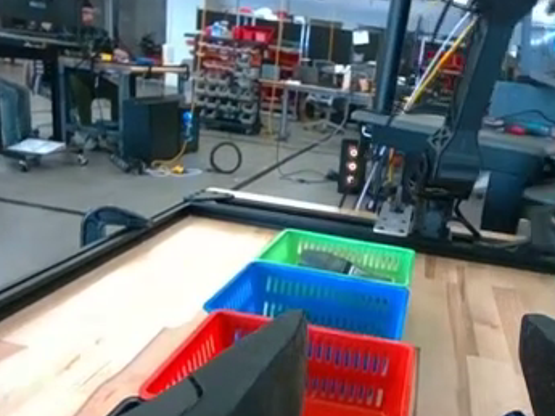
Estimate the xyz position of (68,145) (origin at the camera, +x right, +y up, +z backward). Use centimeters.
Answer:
(-123.0, 36.9, -342.1)

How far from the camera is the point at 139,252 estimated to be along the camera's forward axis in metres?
0.597

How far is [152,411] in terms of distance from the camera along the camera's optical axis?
66 millimetres

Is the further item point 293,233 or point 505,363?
point 293,233

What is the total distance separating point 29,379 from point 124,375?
58 millimetres

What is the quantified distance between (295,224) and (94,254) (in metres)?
0.257

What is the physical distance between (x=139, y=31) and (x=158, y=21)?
0.158 m

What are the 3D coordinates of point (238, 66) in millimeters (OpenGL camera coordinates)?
(-254, 1019, -3945)

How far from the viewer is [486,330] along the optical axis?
45.9 centimetres

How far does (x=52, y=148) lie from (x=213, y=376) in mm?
3439

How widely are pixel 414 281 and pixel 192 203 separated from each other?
1.108 ft

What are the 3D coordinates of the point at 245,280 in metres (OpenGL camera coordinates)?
(-0.024, -0.060, -0.438)

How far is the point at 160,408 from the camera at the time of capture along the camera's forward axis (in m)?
0.067

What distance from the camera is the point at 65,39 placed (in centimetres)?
327.1

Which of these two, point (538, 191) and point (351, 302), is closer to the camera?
point (351, 302)

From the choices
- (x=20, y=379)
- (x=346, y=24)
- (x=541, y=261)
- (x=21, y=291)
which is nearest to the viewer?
(x=20, y=379)

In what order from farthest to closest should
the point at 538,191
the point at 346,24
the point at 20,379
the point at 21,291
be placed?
the point at 346,24, the point at 538,191, the point at 21,291, the point at 20,379

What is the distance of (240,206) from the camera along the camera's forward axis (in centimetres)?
76.7

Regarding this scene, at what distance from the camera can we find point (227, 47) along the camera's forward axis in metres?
3.932

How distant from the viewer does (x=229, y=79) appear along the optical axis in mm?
3969

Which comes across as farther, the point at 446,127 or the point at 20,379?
the point at 446,127

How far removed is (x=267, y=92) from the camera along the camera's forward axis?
4.073 meters

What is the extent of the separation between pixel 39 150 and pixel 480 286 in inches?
122.75
